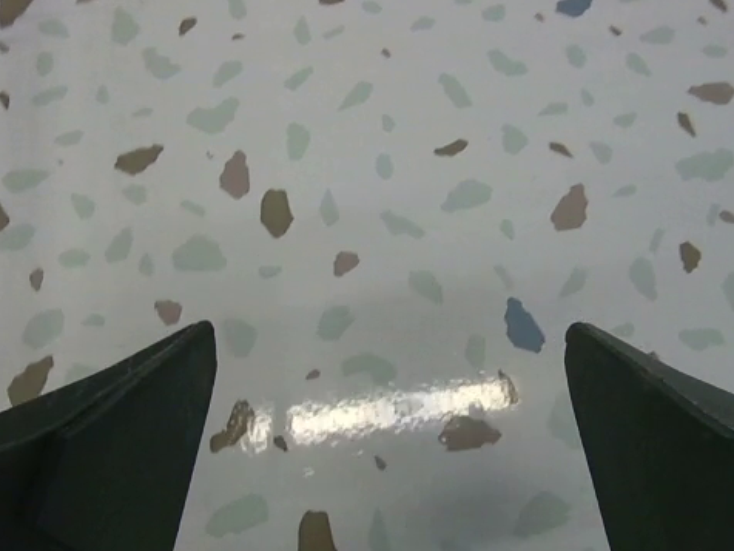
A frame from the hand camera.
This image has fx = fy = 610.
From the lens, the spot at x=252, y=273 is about 22.9 cm away.
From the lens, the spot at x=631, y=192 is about 23.9 cm away.
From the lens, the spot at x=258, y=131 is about 24.9 cm away.
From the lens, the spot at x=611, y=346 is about 11.9 cm away.
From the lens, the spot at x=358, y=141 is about 24.7 cm away.
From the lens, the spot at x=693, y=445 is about 8.2 cm away.
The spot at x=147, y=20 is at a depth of 26.7 cm.
